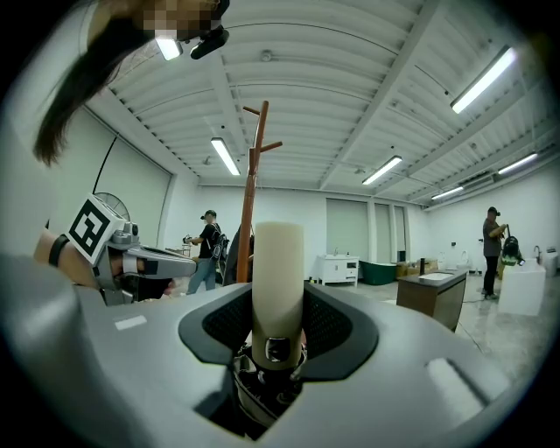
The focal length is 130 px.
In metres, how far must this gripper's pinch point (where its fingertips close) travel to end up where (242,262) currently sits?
0.301

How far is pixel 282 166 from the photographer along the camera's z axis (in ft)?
9.958

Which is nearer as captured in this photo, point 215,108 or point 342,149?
point 215,108

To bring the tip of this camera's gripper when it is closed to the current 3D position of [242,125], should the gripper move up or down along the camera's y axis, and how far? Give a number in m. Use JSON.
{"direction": "up", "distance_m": 1.570}

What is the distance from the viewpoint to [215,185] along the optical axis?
148.87 inches

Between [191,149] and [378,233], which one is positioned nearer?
[191,149]

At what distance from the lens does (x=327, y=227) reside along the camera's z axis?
3.604m

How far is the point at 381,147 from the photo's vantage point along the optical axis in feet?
6.319

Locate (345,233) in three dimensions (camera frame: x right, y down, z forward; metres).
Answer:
(1.864, 0.408, 3.586)

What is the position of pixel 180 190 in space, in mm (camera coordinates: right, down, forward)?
(-2739, -790, 3103)

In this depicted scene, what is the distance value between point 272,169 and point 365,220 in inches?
123.06

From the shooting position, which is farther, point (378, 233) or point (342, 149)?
point (378, 233)

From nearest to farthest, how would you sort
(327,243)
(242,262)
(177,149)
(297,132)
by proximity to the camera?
(242,262)
(297,132)
(177,149)
(327,243)

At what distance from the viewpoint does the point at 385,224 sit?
3637 mm

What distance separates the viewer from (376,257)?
3431 mm

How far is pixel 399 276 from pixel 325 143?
12.817 ft

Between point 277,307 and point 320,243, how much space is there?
3623mm

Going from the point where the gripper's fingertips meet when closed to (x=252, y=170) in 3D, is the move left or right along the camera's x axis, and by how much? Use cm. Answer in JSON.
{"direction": "left", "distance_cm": 8.4}

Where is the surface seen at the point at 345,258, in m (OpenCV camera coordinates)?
(1.589, 0.972, 2.998)

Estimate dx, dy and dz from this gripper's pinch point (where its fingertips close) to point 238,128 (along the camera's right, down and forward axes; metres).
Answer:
(-0.665, -1.510, 1.725)

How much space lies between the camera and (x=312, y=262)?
336.3 centimetres

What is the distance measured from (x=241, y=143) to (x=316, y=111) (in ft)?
4.432

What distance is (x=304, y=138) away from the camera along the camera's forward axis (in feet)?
6.852

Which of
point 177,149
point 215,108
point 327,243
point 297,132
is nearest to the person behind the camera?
point 215,108

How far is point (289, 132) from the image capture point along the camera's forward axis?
6.465ft

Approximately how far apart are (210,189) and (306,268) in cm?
370.4

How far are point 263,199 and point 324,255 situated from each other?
226.2 cm
